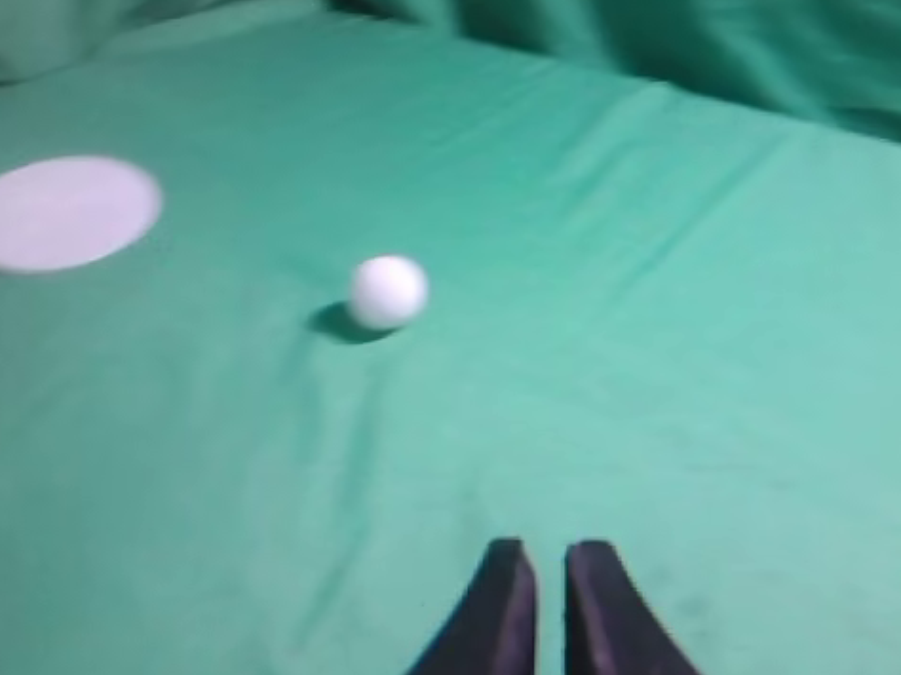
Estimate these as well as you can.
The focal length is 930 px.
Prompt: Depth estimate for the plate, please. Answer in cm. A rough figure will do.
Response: 62

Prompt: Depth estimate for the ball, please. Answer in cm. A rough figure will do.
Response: 50

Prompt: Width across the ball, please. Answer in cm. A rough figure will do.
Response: 4

